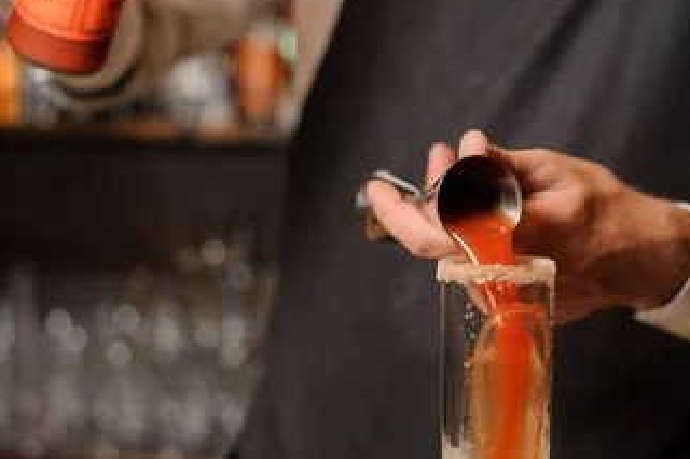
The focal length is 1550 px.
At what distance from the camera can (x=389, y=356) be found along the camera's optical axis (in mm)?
1598

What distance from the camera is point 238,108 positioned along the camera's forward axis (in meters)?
3.12

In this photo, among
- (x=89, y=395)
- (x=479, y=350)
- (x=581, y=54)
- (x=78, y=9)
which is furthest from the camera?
(x=89, y=395)

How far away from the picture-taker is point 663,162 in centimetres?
154

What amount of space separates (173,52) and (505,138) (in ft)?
1.38

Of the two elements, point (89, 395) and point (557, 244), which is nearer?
point (557, 244)

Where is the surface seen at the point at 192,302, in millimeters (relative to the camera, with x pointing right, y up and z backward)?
(-332, -161, -3413)

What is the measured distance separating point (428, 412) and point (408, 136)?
0.29 metres

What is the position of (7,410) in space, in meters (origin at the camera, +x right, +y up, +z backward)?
(-0.68, -0.36, -3.14)

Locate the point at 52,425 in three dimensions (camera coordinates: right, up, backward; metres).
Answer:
(-0.58, -0.39, -3.10)

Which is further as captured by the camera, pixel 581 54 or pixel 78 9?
pixel 581 54

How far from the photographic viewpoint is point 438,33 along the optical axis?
1625mm

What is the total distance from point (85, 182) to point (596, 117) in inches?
83.1

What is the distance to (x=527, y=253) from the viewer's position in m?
1.10

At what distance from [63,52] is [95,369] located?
201 cm

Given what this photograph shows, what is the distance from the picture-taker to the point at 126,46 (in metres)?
1.65

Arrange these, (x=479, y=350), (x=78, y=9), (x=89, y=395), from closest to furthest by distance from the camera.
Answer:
(x=479, y=350) → (x=78, y=9) → (x=89, y=395)

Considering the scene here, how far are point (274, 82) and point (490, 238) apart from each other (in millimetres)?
2145

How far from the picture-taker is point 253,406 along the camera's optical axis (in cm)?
172

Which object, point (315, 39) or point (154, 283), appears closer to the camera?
point (315, 39)

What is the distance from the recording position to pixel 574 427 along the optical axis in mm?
1553

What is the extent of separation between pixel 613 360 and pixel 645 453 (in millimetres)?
100

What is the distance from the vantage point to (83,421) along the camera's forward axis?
10.2 ft
